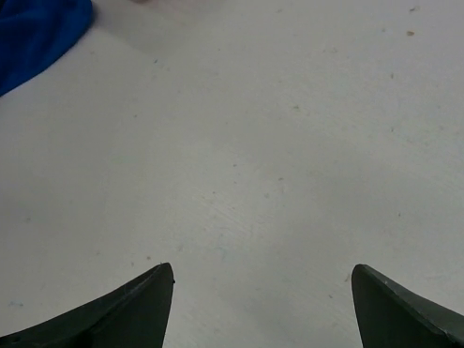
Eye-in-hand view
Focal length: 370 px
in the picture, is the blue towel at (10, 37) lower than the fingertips No
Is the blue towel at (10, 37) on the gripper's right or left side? Left
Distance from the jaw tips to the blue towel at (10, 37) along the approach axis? 315mm
